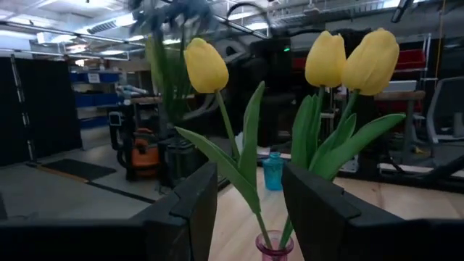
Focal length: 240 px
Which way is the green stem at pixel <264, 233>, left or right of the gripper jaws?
right
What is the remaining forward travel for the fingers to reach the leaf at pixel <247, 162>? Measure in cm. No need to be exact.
8
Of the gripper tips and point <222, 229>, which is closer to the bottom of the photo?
Point <222, 229>.
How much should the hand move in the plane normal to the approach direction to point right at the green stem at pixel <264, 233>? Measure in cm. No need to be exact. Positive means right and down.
(2, 10)
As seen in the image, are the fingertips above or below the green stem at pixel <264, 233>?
Above.
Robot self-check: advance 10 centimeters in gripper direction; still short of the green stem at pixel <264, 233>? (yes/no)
No.
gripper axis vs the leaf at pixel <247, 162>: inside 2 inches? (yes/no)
Yes.
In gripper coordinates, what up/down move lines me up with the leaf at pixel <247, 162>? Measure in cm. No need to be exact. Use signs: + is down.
4
